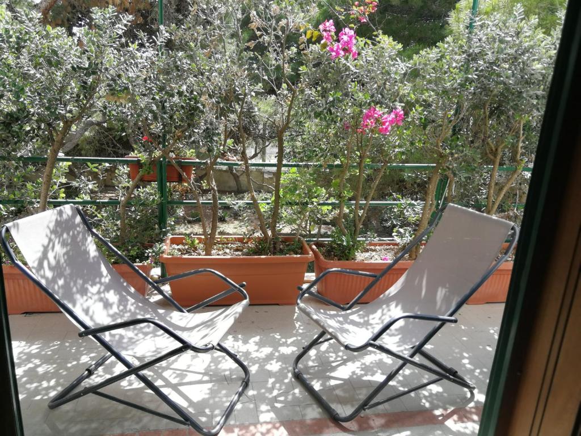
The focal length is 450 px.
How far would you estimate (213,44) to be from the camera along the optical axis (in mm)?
3062

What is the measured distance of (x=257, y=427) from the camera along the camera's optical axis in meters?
2.17

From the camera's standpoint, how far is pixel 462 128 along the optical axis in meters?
3.47

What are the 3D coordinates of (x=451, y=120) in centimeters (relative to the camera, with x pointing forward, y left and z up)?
(339, -122, 74)

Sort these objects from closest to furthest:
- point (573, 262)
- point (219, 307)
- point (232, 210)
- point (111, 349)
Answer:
point (573, 262), point (111, 349), point (219, 307), point (232, 210)

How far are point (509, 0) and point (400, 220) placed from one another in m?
1.91

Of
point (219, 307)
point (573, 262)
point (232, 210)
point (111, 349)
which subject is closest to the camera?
point (573, 262)

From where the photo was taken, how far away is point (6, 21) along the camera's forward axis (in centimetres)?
285

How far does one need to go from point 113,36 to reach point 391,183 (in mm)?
3686

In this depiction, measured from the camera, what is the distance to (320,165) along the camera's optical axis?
11.8ft

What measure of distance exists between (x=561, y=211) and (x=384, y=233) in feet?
11.6

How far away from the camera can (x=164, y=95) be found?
3.08 meters

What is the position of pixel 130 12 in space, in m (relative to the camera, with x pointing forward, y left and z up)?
(5.40, 1.93, 2.47)

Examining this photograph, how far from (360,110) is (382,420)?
2.08 metres

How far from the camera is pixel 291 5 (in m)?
2.98

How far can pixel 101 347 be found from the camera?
2799 millimetres

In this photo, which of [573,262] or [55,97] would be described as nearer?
[573,262]

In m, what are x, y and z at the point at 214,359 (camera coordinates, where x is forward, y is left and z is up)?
(2.73, 0.46, -0.86)

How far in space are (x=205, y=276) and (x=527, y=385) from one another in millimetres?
2464

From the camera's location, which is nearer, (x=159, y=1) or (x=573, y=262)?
(x=573, y=262)

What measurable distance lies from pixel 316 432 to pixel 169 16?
4.87 metres

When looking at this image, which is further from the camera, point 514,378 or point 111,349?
point 111,349

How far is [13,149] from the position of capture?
3.02m
